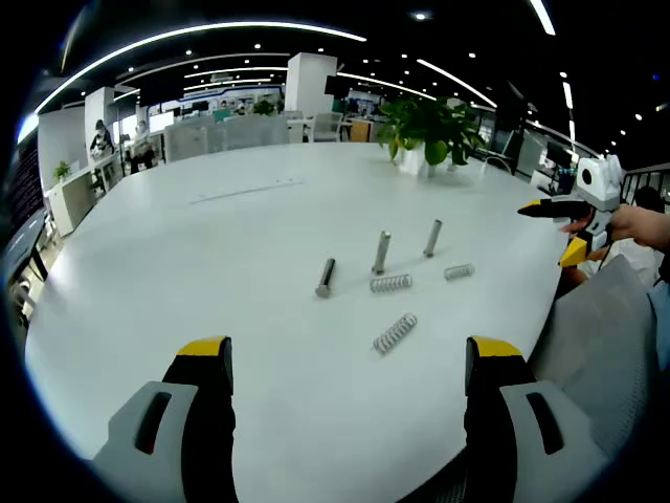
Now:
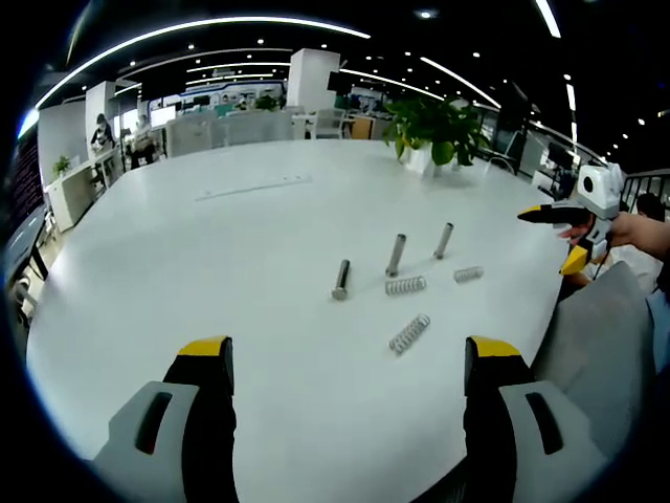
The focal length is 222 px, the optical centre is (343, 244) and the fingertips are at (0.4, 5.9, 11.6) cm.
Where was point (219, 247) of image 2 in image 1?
[211, 248]
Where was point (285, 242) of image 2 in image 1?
[274, 242]
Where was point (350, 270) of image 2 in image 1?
[335, 268]
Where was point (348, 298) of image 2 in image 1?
[332, 296]
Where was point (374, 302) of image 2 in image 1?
[359, 300]
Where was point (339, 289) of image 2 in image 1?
[323, 287]
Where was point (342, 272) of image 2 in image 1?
[327, 271]
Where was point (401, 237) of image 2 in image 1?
[385, 234]
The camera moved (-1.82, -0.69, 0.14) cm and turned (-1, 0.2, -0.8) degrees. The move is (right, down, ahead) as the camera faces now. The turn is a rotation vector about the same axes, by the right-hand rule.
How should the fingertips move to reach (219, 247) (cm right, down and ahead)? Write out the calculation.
Same point in image 1: (211, 248)
Lens distortion: too large to triangulate
Depth by eye: about 28.6 cm
Right of the camera: about -18.1 cm
Down from the camera: about 0.5 cm
From the fingertips = (right, down, depth) - fingertips = (-18.1, 0.5, 28.6) - (0.4, 5.9, 11.6) = (-18.5, -5.4, 17.0) cm
Between the fingers? no
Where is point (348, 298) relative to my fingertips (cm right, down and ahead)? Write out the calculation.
Same point in image 1: (332, 296)
Lens distortion: small
With the camera's turn undone = (332, 296) rotated by (1, -0.2, 0.8) degrees = (331, 292)
Shift in x = 331 - 348 = -17 px
Pixels from centre = 331 - 343 = -12 px
Depth = (focal length * move right - pixels from centre * move ahead) / shift = (222 * (-1.82) - (-12) * 0.14) / (-17) = (-404.04 - (-1.68)) / (-17) = -402.36 / (-17) = 23.7 cm
Right of the camera = (x - centre x) * depth / focal length = (348 - 343) * 23.7 / 222 = 0.5 cm
Down from the camera = (y - centre y) * depth / focal length = (298 - 244) * 23.7 / 222 = 5.8 cm
From the fingertips = (right, down, depth) - fingertips = (0.5, 5.8, 23.7) - (0.4, 5.9, 11.6) = (0.1, -0.1, 12.1) cm
Between the fingers? no
